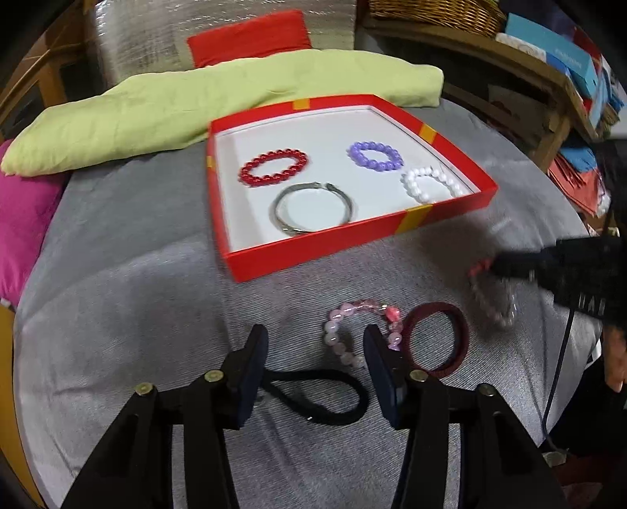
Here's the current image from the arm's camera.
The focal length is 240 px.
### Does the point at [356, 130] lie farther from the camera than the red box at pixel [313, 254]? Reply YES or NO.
YES.

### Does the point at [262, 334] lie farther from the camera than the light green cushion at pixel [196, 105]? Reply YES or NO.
NO.

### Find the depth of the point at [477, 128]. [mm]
371 millimeters.

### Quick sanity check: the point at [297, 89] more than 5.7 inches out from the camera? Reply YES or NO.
YES.

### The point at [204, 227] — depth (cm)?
19.6 centimeters.

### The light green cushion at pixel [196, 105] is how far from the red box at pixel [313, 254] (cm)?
30.0 centimeters.

